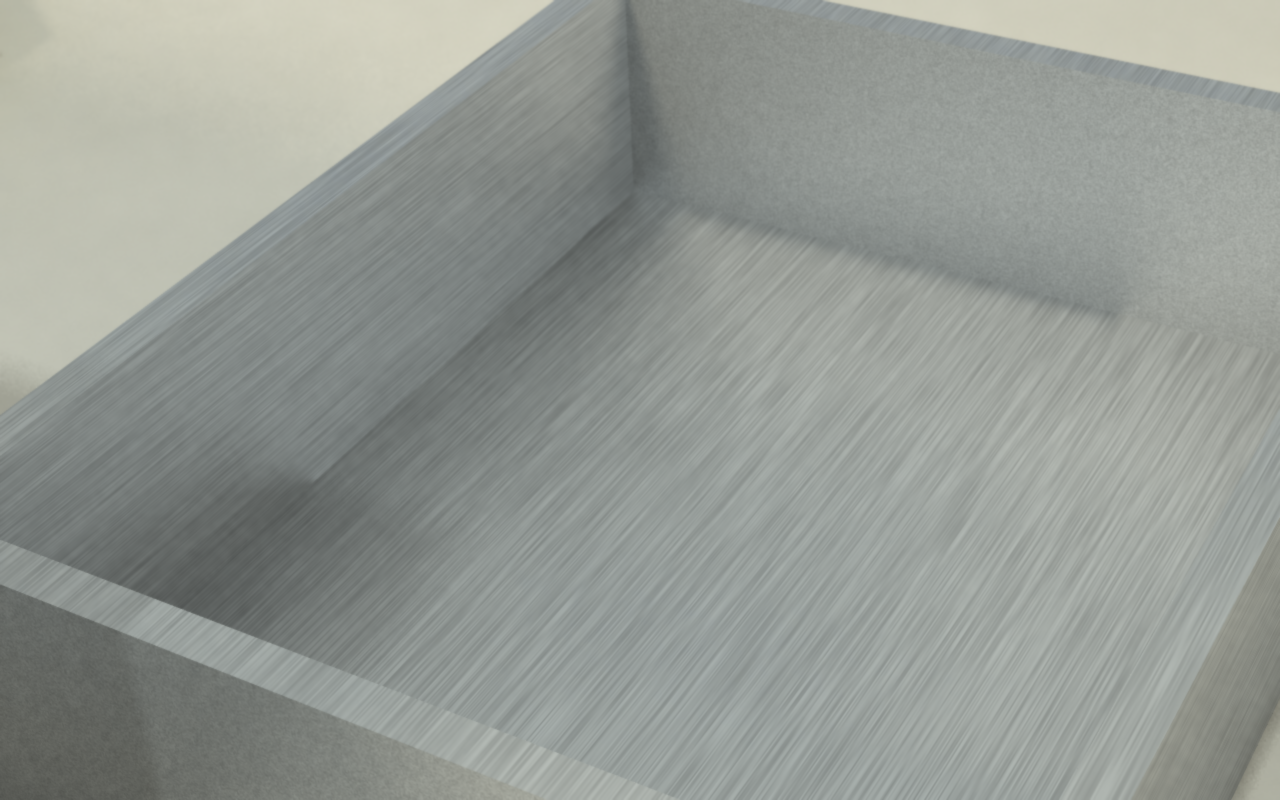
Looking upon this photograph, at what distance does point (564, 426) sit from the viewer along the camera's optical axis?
42.9 centimetres

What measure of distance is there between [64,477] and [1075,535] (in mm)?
176

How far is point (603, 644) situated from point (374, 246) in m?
0.09

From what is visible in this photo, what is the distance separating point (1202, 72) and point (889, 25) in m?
0.13

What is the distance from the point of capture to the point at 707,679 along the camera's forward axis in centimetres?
36.9

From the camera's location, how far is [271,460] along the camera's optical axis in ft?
1.32

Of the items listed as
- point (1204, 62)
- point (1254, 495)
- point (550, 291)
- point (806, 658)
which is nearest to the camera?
point (1254, 495)

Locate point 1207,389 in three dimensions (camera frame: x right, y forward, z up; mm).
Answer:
(111, 431, 2)

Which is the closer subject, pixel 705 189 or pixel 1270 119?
pixel 1270 119

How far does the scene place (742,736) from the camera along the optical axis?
0.36 m

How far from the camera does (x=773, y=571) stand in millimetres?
391

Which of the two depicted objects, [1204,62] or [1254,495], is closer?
[1254,495]

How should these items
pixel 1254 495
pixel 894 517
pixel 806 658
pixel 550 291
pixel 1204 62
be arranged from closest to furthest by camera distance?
pixel 1254 495 < pixel 806 658 < pixel 894 517 < pixel 550 291 < pixel 1204 62

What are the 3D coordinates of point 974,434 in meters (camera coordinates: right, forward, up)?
(0.064, 0.422, -0.007)

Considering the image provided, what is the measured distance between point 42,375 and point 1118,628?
0.22m

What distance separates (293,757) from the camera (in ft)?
0.98

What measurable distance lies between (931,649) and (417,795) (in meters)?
0.12

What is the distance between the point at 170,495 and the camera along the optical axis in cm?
37.9

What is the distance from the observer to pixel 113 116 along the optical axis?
54.8cm

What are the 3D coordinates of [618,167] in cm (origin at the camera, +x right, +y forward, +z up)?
(-0.5, 49.3, 5.2)

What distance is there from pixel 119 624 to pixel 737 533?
131mm

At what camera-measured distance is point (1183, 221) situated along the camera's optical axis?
43.5cm
